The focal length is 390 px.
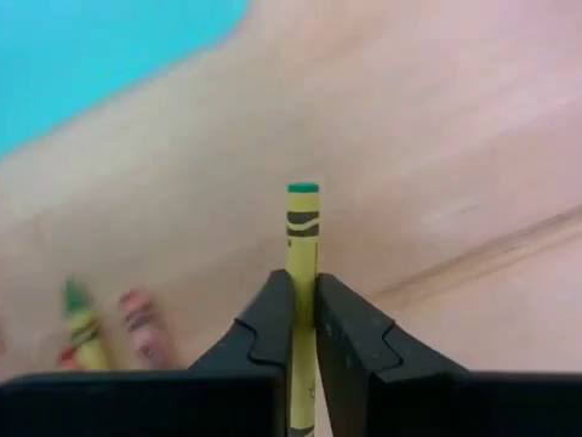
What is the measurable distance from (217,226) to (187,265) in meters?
0.02

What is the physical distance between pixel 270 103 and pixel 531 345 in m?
0.12

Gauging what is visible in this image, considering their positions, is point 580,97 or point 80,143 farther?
point 80,143

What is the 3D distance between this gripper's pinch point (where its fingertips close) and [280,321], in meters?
0.04

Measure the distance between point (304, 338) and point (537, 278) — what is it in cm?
8.2

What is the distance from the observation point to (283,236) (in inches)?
5.43

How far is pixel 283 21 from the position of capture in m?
0.14

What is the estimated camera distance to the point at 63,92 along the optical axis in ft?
0.48

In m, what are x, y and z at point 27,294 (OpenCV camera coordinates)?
(-0.107, 0.031, 0.152)

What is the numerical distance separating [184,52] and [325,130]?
0.06 meters

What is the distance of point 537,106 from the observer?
0.13 metres

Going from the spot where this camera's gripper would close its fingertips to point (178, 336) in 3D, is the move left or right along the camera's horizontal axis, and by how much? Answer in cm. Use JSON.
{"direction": "left", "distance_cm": 4.6}

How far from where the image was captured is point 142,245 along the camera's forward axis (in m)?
0.14

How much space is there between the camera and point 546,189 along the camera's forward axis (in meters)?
0.13

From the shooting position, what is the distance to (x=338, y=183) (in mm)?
135

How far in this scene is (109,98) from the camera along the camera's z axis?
0.14 m

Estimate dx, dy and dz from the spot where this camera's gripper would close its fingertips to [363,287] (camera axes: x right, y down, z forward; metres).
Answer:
(0.020, 0.003, 0.025)

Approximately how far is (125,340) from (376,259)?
0.323ft

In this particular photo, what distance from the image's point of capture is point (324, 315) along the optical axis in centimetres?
8.4

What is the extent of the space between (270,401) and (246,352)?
0.094 ft

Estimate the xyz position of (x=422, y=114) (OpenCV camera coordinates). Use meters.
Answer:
(0.043, -0.034, 0.131)

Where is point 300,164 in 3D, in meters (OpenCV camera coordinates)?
(0.003, -0.019, 0.137)

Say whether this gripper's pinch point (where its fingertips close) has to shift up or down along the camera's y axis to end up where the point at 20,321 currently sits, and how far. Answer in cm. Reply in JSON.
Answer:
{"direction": "down", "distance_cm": 2.2}
